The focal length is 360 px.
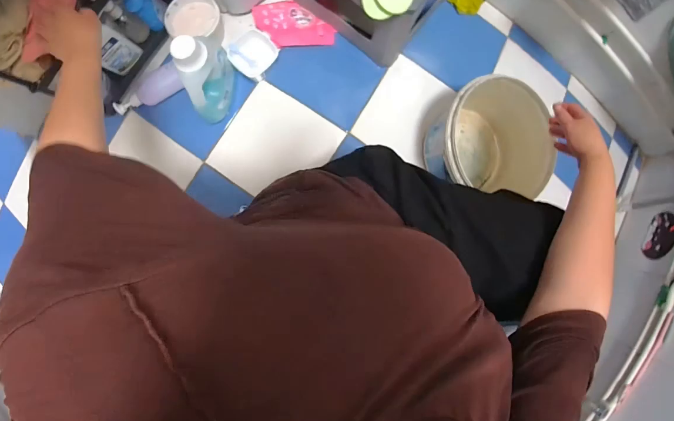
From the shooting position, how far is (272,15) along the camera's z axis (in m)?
0.77

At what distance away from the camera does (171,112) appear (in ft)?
2.60

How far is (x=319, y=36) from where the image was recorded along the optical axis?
31.17 inches

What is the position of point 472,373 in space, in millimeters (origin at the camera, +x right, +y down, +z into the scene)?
(103, 119, 232)

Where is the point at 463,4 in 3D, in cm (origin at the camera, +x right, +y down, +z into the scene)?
(37.1, -52.4, 81.8)

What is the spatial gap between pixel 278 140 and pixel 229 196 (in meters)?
0.17

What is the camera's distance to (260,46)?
73.8 cm

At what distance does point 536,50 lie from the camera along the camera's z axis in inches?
34.68

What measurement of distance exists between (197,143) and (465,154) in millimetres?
666

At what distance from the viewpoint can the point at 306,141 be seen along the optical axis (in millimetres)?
816

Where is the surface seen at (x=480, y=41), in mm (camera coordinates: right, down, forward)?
(417, -434, 865)

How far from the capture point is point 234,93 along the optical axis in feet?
2.59

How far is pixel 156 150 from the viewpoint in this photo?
2.522 ft

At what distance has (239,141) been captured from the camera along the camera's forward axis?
810 mm
